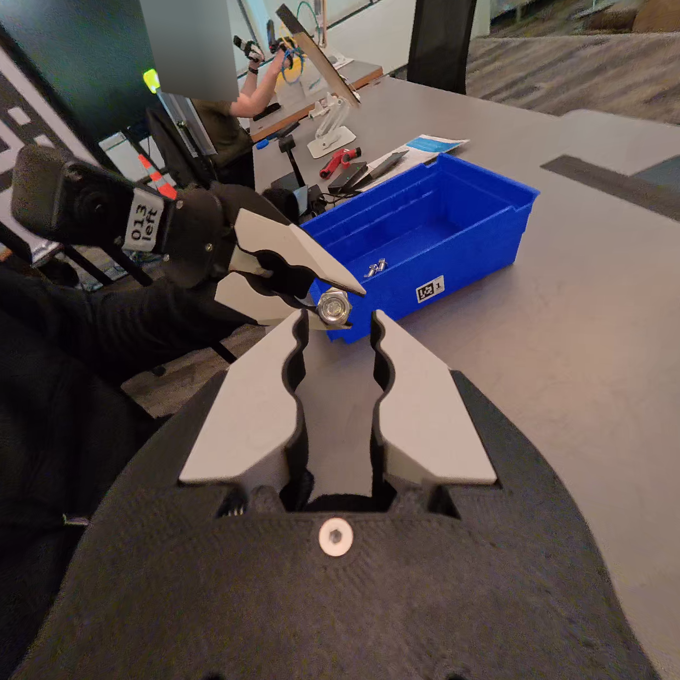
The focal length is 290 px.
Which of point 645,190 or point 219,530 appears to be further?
point 645,190

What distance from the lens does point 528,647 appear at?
39 millimetres

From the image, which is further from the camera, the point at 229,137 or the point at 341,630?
the point at 229,137

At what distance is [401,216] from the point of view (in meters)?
0.51

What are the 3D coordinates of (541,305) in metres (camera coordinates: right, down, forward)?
(0.248, -0.043, 0.351)

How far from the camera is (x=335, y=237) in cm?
50.5

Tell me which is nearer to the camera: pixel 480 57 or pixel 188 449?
pixel 188 449

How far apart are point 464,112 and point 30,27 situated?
3649 millimetres

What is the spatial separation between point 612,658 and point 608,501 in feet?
0.88

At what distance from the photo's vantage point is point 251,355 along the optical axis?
3.91 inches

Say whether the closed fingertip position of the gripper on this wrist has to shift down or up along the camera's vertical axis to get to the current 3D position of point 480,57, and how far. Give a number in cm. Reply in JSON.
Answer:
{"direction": "up", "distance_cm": 324.9}

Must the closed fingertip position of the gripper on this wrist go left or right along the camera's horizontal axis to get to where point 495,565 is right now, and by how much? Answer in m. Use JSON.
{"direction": "right", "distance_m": 0.025}

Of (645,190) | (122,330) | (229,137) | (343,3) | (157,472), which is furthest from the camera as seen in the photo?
(343,3)

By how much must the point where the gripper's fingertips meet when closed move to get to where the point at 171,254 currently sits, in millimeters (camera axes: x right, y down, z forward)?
(-128, -50, 63)

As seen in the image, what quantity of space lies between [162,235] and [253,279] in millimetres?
82

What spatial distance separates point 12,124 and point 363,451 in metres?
0.72

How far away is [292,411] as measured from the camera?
7.8 cm

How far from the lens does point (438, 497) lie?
6.4 cm

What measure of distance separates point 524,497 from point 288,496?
291 mm

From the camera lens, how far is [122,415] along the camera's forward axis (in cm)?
29.7

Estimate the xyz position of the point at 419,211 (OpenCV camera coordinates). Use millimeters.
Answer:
(144, -232, 514)

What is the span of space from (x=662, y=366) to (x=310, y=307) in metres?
0.34

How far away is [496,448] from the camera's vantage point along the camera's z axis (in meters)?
0.07

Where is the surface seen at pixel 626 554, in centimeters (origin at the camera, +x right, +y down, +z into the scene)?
(20.7, 15.5, 20.6)

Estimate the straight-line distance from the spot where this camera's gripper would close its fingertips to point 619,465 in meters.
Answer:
0.27

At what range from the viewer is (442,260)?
1.149 feet

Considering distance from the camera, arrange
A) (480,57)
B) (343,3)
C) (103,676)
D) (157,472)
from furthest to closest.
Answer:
(343,3)
(480,57)
(157,472)
(103,676)
